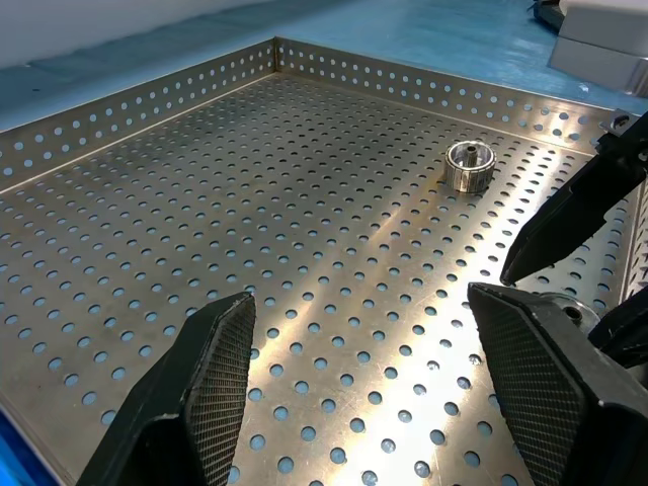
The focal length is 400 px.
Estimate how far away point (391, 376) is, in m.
0.195
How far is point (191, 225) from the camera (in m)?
0.282
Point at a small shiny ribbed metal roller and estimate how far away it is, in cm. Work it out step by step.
Pixel: (469, 159)
Opposite edges: (470, 141), (470, 191)
Span in pixels = 191 − 141 = 50 px
Real span ≈ 4.0 cm
Distance = focal length × real span / span in pixels = 400 × 4.0 / 50 = 32.0 cm
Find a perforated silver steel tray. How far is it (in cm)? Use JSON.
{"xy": [273, 169], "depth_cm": 33.6}
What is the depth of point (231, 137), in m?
0.376
